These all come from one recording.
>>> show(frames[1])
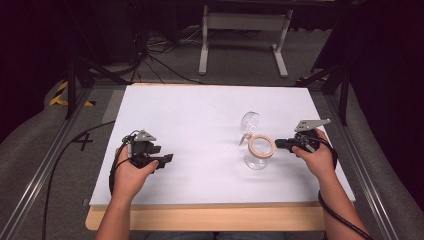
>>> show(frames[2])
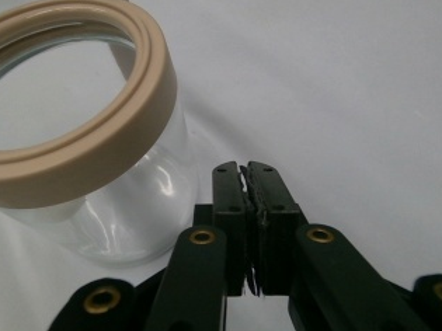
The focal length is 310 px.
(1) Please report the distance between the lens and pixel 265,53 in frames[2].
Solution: 224 mm
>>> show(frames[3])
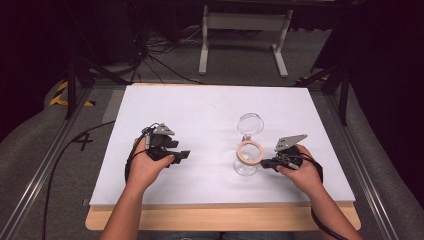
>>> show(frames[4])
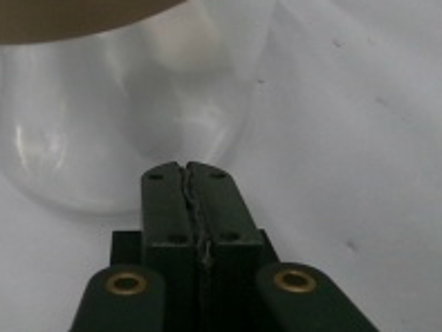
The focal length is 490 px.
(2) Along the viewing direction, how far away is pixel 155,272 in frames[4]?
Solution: 72 mm
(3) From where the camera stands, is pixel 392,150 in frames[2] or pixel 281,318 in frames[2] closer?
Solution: pixel 281,318 in frames[2]
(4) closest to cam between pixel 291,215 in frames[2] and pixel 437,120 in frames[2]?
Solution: pixel 291,215 in frames[2]
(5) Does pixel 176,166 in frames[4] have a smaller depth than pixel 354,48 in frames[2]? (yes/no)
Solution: yes
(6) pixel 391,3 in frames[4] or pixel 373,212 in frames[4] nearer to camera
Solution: pixel 373,212 in frames[4]
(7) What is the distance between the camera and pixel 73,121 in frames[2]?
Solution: 203 mm
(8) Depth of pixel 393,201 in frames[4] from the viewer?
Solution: 137 mm
